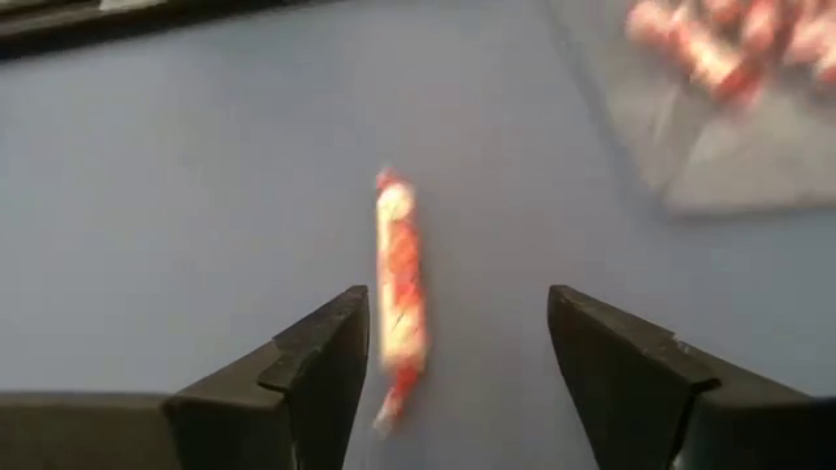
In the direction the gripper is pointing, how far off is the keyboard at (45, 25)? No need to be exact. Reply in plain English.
9 inches.
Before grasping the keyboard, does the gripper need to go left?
yes
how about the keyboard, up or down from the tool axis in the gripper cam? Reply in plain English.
Go up.
